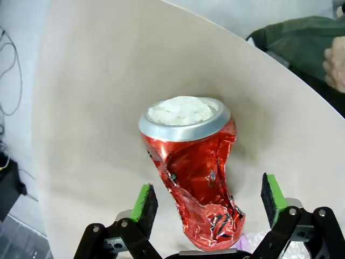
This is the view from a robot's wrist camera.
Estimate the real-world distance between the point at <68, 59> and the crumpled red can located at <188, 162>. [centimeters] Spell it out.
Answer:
Eleven centimetres
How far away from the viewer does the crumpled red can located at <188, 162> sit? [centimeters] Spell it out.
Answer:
Ten centimetres
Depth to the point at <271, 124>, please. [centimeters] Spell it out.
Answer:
Thirteen centimetres
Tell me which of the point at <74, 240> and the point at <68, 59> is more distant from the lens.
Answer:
The point at <74, 240>
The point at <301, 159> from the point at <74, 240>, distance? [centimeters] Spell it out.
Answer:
Thirty-four centimetres
